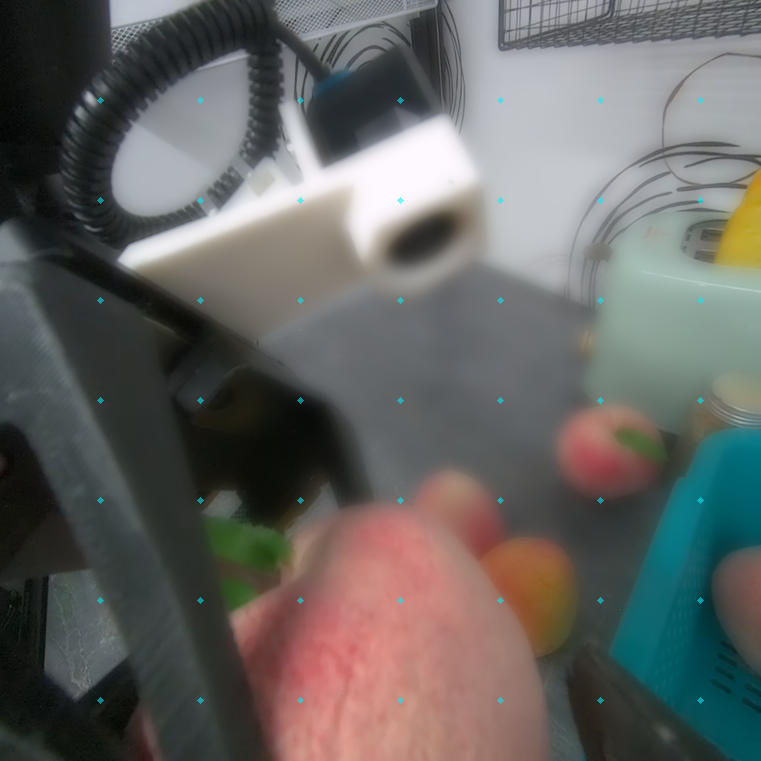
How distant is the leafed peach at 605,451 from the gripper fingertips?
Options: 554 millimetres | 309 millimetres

309 millimetres

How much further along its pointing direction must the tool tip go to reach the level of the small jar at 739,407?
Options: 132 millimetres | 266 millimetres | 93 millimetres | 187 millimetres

187 millimetres

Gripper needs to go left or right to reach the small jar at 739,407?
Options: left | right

right

